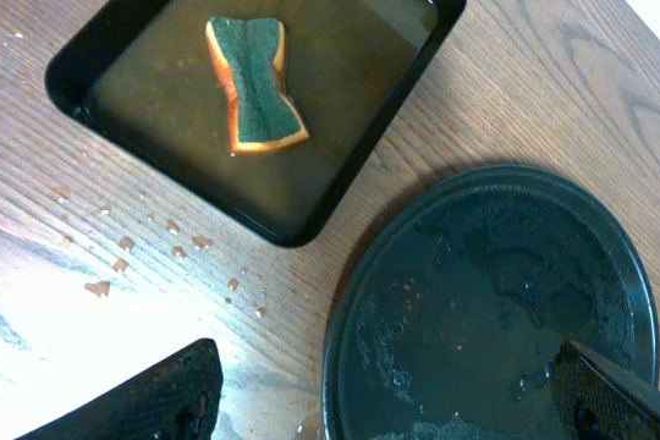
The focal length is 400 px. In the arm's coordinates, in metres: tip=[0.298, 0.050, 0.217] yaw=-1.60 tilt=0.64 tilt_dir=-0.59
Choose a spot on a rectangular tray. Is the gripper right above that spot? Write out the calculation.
Rectangular tray: pixel (132, 81)
Going straight down, the gripper lands at: (275, 285)
Gap right in the image ≈ -0.102 m
Gap up in the image ≈ 0.143 m
Image right, in the arm's axes = (cos(yaw), sin(yaw)) = (cos(-1.60), sin(-1.60)) = (-0.029, -1.000)
Image up, in the arm's axes = (-sin(yaw), cos(yaw)) = (1.000, -0.029)
Move = gap right · image right + gap up · image up = -0.102 · (-0.029, -1.000) + 0.143 · (1.000, -0.029) = (0.146, 0.098) m
Target = tip + move = (0.298, 0.050) + (0.146, 0.098) = (0.444, 0.148) m
Length of the move = √(0.146² + 0.098²) = 0.176 m
Lined up (within 0.02 m)? 0.176 ≥ 0.02, so no
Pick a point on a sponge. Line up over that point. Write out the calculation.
Sponge: pixel (246, 43)
Going straight down, the gripper lands at: (275, 285)
Gap right in the image ≈ -0.029 m
Gap up in the image ≈ 0.169 m
Image right, in the arm's axes = (cos(yaw), sin(yaw)) = (cos(-1.60), sin(-1.60)) = (-0.029, -1.000)
Image up, in the arm's axes = (-sin(yaw), cos(yaw)) = (1.000, -0.029)
Move = gap right · image right + gap up · image up = -0.029 · (-0.029, -1.000) + 0.169 · (1.000, -0.029) = (0.170, 0.024) m
Target = tip + move = (0.298, 0.050) + (0.170, 0.024) = (0.468, 0.074) m
Length of the move = √(0.170² + 0.024²) = 0.172 m
Already lined up (within 0.02 m)? 0.172 ≥ 0.02, so no
